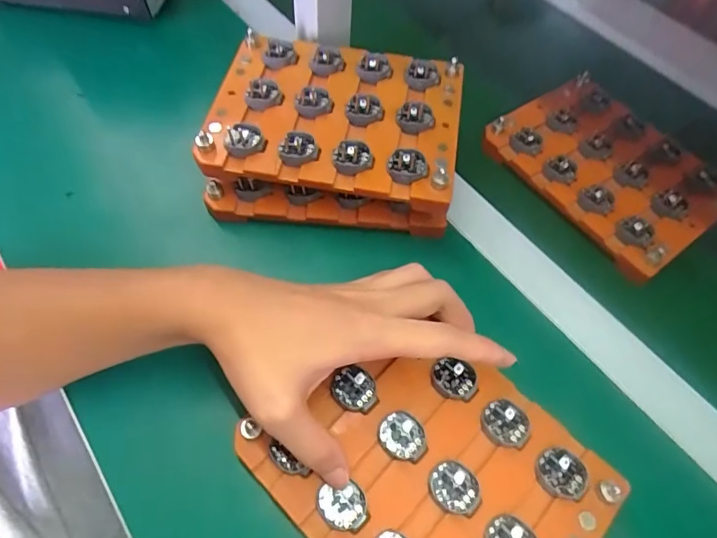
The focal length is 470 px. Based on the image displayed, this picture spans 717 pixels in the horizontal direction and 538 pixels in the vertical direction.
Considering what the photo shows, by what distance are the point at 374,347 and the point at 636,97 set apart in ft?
3.07

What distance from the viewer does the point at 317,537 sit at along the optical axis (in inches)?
10.02

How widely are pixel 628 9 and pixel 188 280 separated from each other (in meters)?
1.06

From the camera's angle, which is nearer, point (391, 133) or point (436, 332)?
point (436, 332)

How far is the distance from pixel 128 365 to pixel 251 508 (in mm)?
143

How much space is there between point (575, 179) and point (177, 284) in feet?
1.09

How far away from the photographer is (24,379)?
0.27m

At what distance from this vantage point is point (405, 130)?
354mm

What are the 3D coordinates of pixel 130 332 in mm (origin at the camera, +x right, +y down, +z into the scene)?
(-125, 34, 258)

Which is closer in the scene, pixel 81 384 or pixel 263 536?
pixel 81 384

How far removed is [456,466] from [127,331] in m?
0.20

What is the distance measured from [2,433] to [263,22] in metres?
0.53

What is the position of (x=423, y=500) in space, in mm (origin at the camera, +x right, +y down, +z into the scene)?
(36, 129, 264)

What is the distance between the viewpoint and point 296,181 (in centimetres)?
33.3

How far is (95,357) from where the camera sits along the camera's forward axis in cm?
27.2

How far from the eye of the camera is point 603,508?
0.27m

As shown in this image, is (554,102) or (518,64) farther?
(518,64)

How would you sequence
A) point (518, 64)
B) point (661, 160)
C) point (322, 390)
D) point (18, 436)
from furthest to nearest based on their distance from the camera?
point (518, 64), point (661, 160), point (18, 436), point (322, 390)

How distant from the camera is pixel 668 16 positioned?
89.9 cm

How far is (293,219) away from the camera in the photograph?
1.194 feet

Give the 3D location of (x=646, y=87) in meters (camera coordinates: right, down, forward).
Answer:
(0.542, -0.342, 0.891)

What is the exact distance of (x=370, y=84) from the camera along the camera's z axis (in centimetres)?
38.0

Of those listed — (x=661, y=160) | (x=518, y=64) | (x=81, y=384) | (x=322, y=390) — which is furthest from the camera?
(x=518, y=64)
